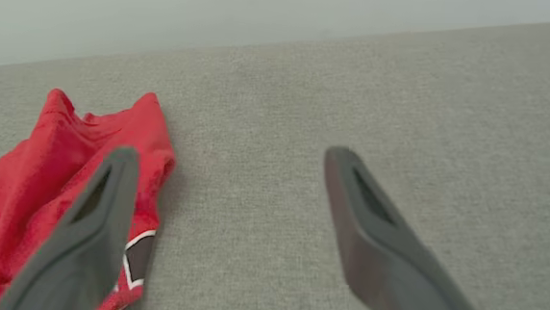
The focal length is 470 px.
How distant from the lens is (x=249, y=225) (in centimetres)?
27.5

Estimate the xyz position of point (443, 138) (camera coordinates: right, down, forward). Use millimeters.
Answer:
(110, -12, 323)

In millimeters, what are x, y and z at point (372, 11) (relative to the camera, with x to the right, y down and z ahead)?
(127, -192, 632)

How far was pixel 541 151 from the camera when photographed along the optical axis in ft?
1.019

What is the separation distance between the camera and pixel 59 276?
2.79 inches

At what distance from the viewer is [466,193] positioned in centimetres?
28.7

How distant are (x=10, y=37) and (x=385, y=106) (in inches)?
23.78

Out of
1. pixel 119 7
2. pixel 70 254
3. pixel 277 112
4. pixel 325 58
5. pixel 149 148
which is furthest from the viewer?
pixel 119 7

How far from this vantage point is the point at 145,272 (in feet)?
0.835

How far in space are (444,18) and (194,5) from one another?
1.093ft

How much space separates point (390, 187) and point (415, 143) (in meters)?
0.046

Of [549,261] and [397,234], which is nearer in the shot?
[397,234]

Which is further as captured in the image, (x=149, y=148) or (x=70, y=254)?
(x=149, y=148)

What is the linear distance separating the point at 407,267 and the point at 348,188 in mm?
20

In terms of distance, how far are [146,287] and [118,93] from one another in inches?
8.35

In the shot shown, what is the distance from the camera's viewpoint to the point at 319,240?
264 millimetres

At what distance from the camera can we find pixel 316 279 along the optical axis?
0.812ft

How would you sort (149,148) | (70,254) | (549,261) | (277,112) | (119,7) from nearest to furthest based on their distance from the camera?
(70,254), (549,261), (149,148), (277,112), (119,7)

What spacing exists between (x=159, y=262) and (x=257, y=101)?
0.531 feet

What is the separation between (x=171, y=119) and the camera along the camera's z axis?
0.362 meters

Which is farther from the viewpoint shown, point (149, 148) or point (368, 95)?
point (368, 95)

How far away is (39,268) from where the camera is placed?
0.072 meters

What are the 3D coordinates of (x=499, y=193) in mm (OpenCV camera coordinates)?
(128, 21, 286)
